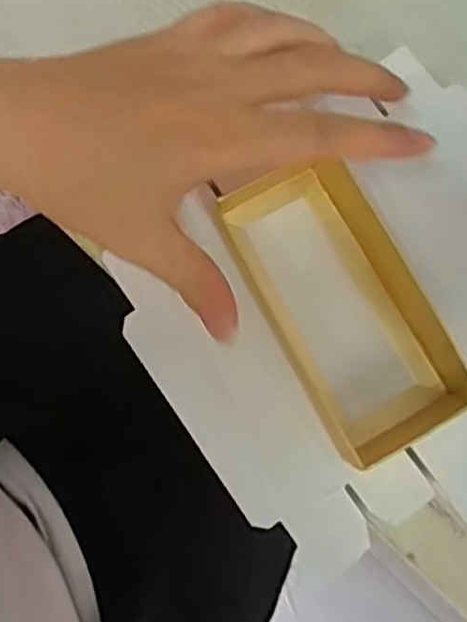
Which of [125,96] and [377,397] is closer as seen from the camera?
[125,96]

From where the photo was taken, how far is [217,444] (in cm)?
30.0

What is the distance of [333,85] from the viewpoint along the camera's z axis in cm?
24.0

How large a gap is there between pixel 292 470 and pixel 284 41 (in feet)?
0.563

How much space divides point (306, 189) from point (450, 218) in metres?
0.068

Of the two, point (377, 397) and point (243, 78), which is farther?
point (377, 397)

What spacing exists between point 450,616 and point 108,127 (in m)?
0.977

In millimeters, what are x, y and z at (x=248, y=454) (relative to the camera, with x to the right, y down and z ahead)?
(5, 57, 299)

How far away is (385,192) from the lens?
31.5 cm

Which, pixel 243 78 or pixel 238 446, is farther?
pixel 238 446

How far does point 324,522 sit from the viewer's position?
0.296 meters

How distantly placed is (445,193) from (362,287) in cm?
5.9

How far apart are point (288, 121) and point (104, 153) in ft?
0.207

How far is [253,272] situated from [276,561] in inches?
12.31

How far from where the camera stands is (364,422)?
0.299 m

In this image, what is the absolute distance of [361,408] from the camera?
11.81 inches

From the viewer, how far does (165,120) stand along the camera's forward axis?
8.61 inches

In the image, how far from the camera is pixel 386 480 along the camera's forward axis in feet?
0.981

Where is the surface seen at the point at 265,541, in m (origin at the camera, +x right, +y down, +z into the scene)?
(0.021, 0.158, 0.525)

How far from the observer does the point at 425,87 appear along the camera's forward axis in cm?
31.0

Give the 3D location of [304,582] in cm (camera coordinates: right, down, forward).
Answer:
(9.2, 35.4, 101.6)
